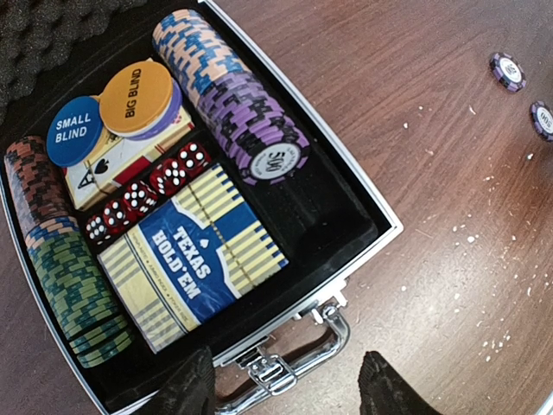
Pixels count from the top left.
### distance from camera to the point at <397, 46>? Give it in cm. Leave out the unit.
19.4

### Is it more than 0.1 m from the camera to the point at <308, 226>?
Yes

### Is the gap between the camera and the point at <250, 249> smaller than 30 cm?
Yes

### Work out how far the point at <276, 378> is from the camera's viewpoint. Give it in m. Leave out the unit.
0.144

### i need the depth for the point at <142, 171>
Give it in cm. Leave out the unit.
16.4

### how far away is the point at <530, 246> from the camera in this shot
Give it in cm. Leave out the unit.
17.1

